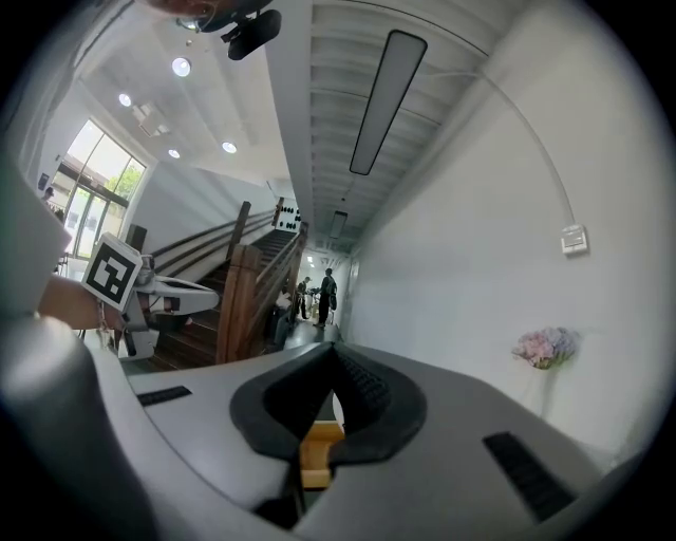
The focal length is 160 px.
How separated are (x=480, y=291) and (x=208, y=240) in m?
3.362

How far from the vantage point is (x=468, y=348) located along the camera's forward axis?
583 mm

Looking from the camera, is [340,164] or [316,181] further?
[316,181]

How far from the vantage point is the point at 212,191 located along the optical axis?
2.155m

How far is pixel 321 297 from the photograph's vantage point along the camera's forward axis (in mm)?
4659

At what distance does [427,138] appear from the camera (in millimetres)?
1193

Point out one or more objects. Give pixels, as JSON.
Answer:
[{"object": "wooden drawer", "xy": [317, 448]}]

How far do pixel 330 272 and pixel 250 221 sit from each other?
2.623 metres

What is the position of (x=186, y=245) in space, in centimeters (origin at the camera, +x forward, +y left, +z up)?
(179.5, 213.6, 27.4)

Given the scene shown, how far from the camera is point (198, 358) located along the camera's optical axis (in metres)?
1.154

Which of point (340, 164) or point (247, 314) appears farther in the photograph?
point (340, 164)

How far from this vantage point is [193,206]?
5.959 ft

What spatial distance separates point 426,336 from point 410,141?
176.0 centimetres

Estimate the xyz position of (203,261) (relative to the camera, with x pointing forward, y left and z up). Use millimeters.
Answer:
(2211, 2186, 53)

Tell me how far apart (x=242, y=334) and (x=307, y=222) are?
275.2 centimetres

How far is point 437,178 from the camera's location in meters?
1.062

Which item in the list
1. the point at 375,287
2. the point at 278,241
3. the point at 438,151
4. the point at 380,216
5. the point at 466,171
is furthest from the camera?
the point at 278,241

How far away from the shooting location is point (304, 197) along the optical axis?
239.4cm
